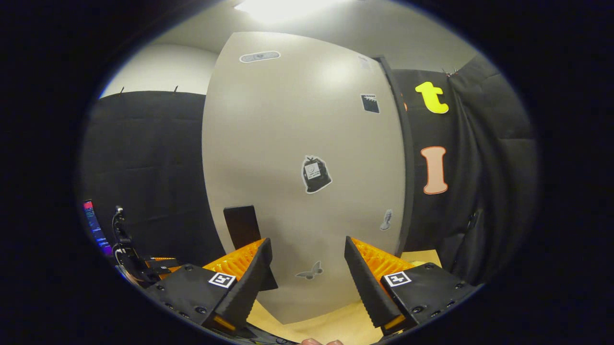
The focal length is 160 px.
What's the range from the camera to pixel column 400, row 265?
8.0 cm

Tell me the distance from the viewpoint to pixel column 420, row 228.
68.9 cm

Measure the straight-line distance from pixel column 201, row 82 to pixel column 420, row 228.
194.5 cm

